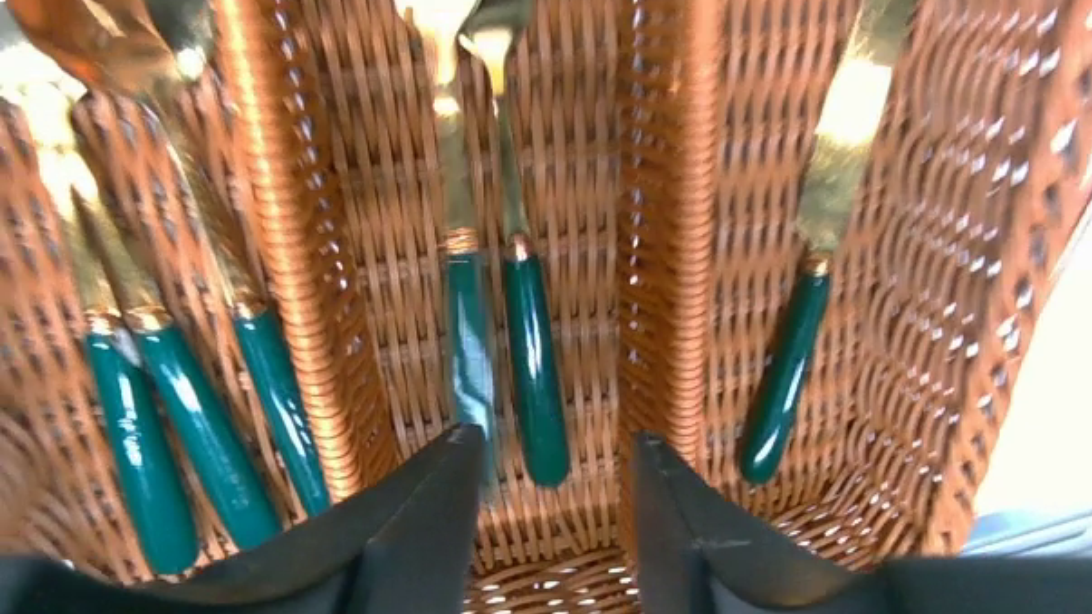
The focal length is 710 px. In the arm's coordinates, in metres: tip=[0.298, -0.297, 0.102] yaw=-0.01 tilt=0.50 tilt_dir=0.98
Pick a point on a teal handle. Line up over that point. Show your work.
Teal handle: at (147, 470)
Spot straight below the gripper: (493, 316)
Error right in the picture: about -0.100 m
Error up in the picture: about -0.033 m
Picture right, in the arm's axes = (cos(yaw), sin(yaw)) = (cos(-0.01), sin(-0.01)) = (1.000, -0.010)
Picture up, in the arm's axes = (-sin(yaw), cos(yaw)) = (0.010, 1.000)
Move = error right * picture right + error up * picture up = -0.100 * (1.000, -0.010) + (-0.033) * (0.010, 1.000) = (-0.100, -0.032) m
Goal = tip + move = (0.298, -0.297) + (-0.100, -0.032) = (0.198, -0.329) m
Distance to move = sqrt((-0.100)^2 + (-0.032)^2) = 0.105 m
Lined up before moving (within 0.02 m)? 0.105 >= 0.02, so no
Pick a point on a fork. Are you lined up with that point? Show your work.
Fork: at (493, 29)
Spot straight below the gripper: (493, 316)
Error right in the picture: about 0.003 m
Error up in the picture: about 0.076 m
Picture right, in the arm's axes = (cos(yaw), sin(yaw)) = (cos(-0.01), sin(-0.01)) = (1.000, -0.010)
Picture up, in the arm's axes = (-sin(yaw), cos(yaw)) = (0.010, 1.000)
Move = error right * picture right + error up * picture up = 0.003 * (1.000, -0.010) + 0.076 * (0.010, 1.000) = (0.004, 0.076) m
Goal = tip + move = (0.298, -0.297) + (0.004, 0.076) = (0.302, -0.221) m
Distance to move = sqrt(0.004^2 + 0.076^2) = 0.076 m
Lined up (within 0.02 m)? 0.076 >= 0.02, so no
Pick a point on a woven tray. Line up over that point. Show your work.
Woven tray: at (681, 47)
Spot straight below the gripper: (493, 316)
Error right in the picture: about 0.034 m
Error up in the picture: about 0.074 m
Picture right, in the arm's axes = (cos(yaw), sin(yaw)) = (cos(-0.01), sin(-0.01)) = (1.000, -0.010)
Picture up, in the arm's axes = (-sin(yaw), cos(yaw)) = (0.010, 1.000)
Move = error right * picture right + error up * picture up = 0.034 * (1.000, -0.010) + 0.074 * (0.010, 1.000) = (0.035, 0.074) m
Goal = tip + move = (0.298, -0.297) + (0.035, 0.074) = (0.333, -0.223) m
Distance to move = sqrt(0.035^2 + 0.074^2) = 0.082 m
Lined up before moving (within 0.02 m)? 0.082 >= 0.02, so no
